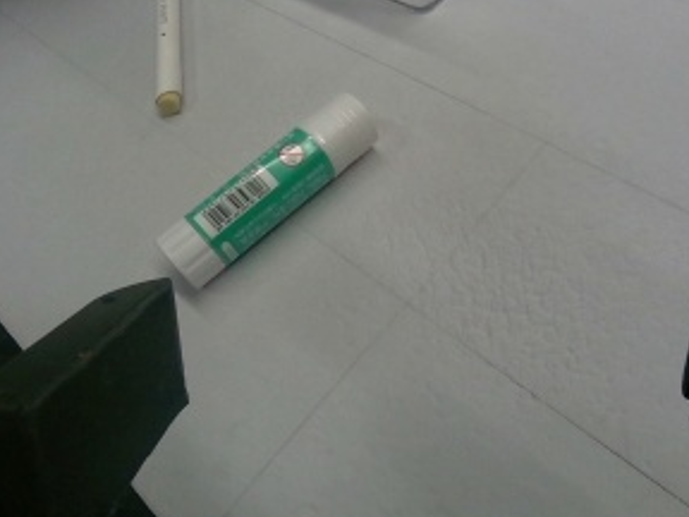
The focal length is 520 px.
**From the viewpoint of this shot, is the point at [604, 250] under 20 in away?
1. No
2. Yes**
2.

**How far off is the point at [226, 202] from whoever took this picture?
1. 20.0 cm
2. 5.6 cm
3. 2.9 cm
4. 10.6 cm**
1.

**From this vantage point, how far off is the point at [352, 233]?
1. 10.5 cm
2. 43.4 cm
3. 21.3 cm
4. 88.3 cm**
3.

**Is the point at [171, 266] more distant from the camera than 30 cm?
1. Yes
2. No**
2.

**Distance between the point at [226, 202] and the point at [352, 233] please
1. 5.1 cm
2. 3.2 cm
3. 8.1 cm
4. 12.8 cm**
1.

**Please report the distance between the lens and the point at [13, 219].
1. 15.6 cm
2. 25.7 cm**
2.

